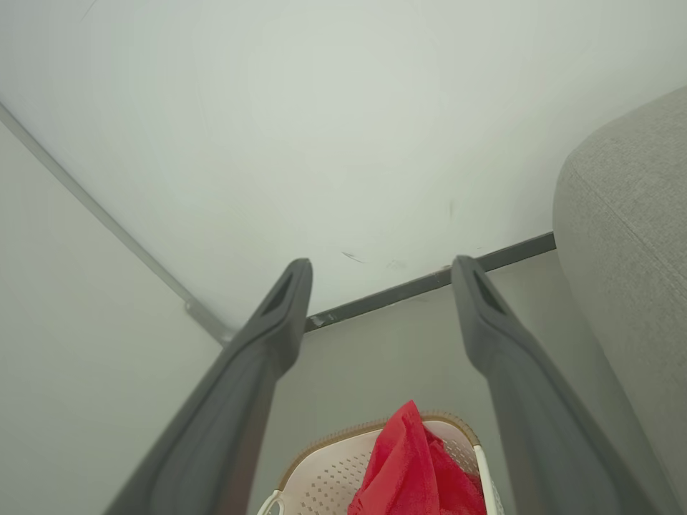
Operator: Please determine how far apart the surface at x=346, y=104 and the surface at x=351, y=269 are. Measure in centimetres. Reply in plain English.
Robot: The direct distance between the surface at x=346, y=104 and the surface at x=351, y=269 works out to 38.6 centimetres.
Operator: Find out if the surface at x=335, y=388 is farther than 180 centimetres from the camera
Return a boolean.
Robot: False
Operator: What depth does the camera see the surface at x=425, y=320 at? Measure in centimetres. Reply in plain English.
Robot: From the lens, the surface at x=425, y=320 is about 80.6 centimetres away.
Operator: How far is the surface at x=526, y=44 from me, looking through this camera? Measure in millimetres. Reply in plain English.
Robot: Measured from the camera, the surface at x=526, y=44 is 542 millimetres away.
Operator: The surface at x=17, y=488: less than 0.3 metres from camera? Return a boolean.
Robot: False
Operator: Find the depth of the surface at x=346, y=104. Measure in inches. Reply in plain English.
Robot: The z-distance from the camera to the surface at x=346, y=104 is 25.5 inches.
